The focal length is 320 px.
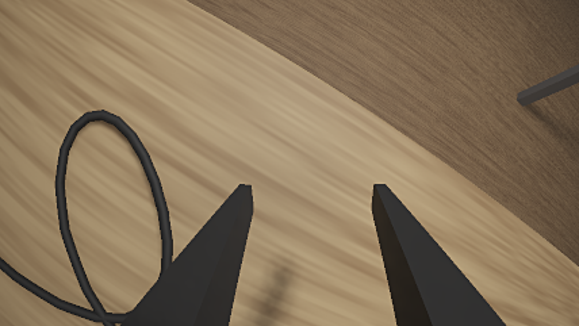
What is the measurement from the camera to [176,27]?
0.15 metres

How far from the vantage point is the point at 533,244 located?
18.6 cm

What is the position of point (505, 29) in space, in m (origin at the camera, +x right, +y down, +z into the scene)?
(1.261, -0.773, 1.432)

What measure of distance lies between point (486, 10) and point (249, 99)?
189.8 cm

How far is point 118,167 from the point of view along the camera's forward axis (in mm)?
135

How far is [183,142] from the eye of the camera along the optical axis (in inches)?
5.68

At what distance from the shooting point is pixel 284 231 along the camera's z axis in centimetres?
14.8

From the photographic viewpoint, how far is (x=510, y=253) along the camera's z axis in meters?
0.18

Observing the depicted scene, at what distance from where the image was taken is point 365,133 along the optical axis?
167 millimetres

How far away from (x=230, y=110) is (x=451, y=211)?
5.47 inches

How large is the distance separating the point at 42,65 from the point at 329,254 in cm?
18.4

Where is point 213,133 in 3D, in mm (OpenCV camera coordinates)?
(-37, -14, 148)

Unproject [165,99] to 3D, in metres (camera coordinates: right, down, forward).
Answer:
(-0.061, -0.030, 0.146)

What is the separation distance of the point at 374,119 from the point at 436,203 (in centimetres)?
6.2

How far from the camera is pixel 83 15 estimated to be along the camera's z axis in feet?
0.46

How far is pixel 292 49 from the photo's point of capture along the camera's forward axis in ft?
3.52
